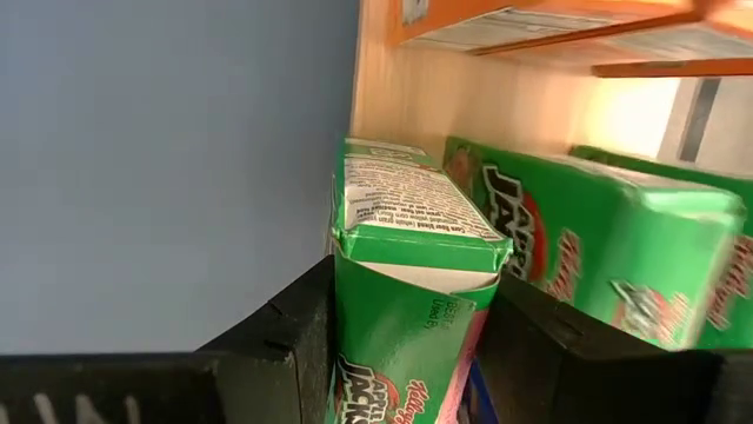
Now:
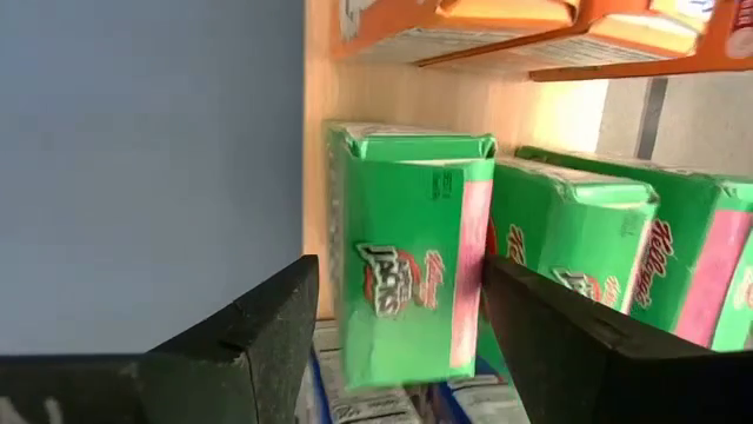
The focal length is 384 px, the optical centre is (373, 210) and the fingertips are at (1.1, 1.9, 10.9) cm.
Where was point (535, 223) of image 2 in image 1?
[595, 228]
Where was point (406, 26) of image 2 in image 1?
[494, 7]
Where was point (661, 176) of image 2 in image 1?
[739, 183]
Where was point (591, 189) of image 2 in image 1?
[663, 193]
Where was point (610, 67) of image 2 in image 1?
[698, 63]
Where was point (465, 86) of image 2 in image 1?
[523, 79]
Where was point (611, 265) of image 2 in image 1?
[679, 280]
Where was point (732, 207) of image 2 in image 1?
out of view
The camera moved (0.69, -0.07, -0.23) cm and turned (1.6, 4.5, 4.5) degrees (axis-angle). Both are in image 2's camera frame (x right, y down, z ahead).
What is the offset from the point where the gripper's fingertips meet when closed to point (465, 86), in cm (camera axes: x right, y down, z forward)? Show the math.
Match in image 1: (523, 79)
Lens distortion: small
Without the rotation = (523, 79) rotated by (-1.6, -4.5, -4.5) degrees = (478, 84)
Shift in x = 478 - 465 = 13 px
Pixels from centre = 478 - 373 = 105 px
Depth = (focal length * move right - pixels from centre * move ahead) / shift = (384 * 0.69 - 105 * (-0.23)) / 13 = (264.96 - (-24.15)) / 13 = 289.11 / 13 = 22.2 cm
Right of the camera = (x - centre x) * depth / focal length = (465 - 373) * 22.2 / 384 = 5.3 cm
Down from the camera = (y - centre y) * depth / focal length = (86 - 210) * 22.2 / 384 = -7.2 cm
Offset = (right, down, depth) - fingertips = (5.3, -7.2, 22.2) - (1.1, 1.9, 10.9) = (4.2, -9.1, 11.3) cm
Would closing now pinch that exact spot? no
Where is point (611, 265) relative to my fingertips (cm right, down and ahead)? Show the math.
Match in image 1: (679, 280)
Lens distortion: small
Without the rotation = (679, 280) rotated by (-1.6, -4.5, -4.5) degrees = (638, 265)
Shift in x = 638 - 611 = 27 px
Pixels from centre = 638 - 373 = 265 px
Depth = (focal length * move right - pixels from centre * move ahead) / shift = (384 * 0.69 - 265 * (-0.23)) / 27 = (264.96 - (-60.95)) / 27 = 325.91 / 27 = 12.1 cm
Right of the camera = (x - centre x) * depth / focal length = (611 - 373) * 12.1 / 384 = 7.5 cm
Down from the camera = (y - centre y) * depth / focal length = (265 - 210) * 12.1 / 384 = 1.7 cm
Offset = (right, down, depth) - fingertips = (7.5, 1.7, 12.1) - (1.1, 1.9, 10.9) = (6.4, -0.2, 1.2) cm
Would closing now pinch that exact spot? no
